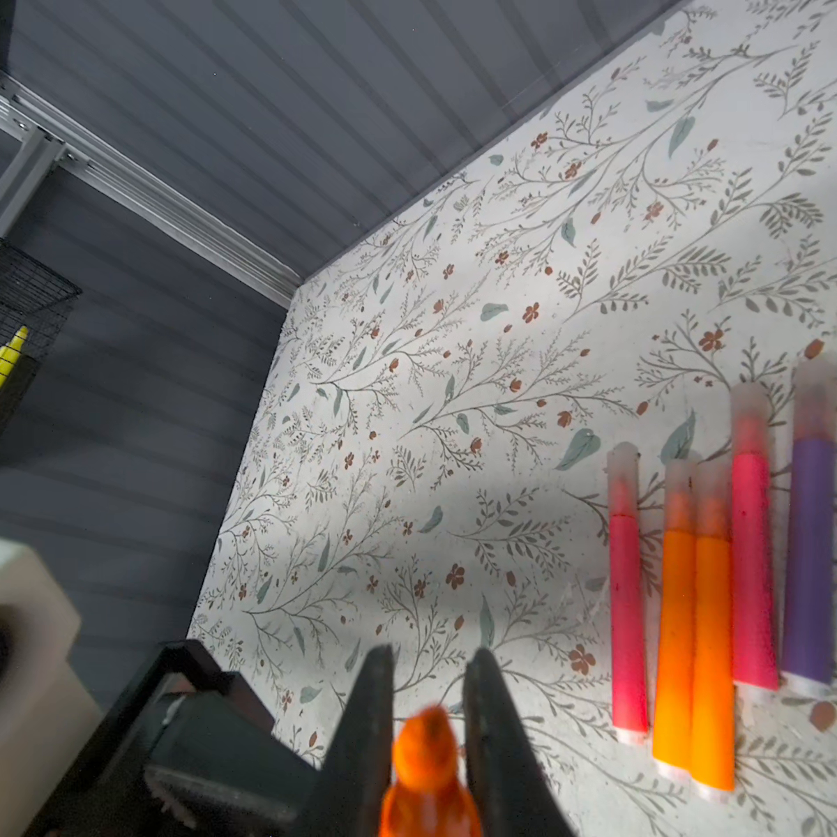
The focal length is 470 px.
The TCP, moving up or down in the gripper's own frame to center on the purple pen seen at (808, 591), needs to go 58 millimetres down.
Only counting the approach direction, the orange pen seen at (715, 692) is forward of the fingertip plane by 63 millimetres.
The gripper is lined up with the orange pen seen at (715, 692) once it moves 121 millimetres right and 101 millimetres down.
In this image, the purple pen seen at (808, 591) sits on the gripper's right.
